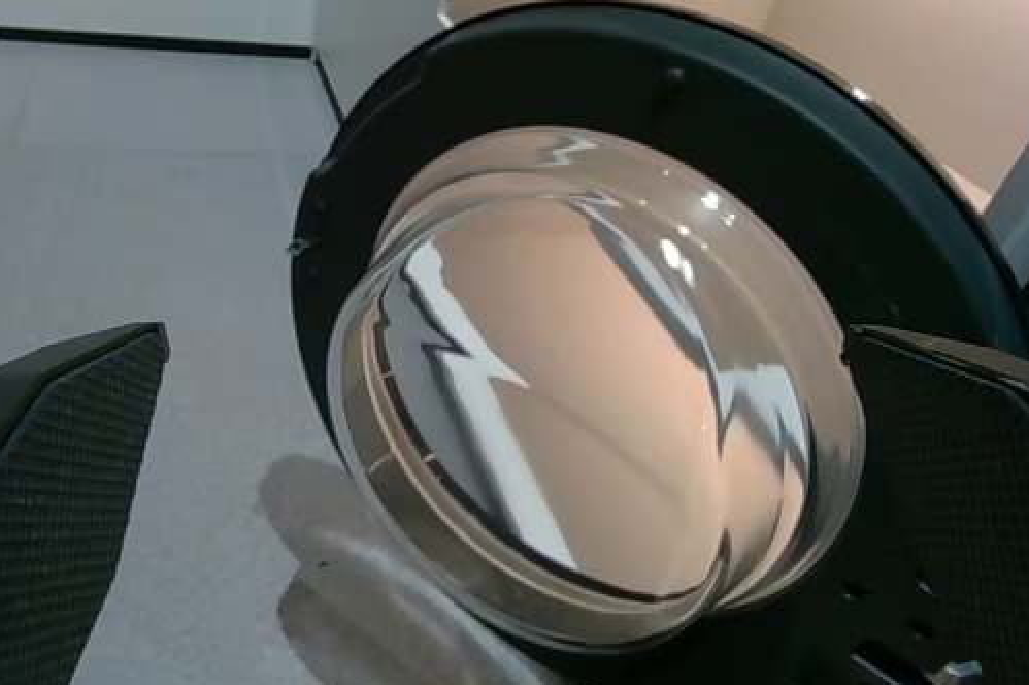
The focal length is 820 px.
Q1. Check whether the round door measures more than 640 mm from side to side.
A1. no

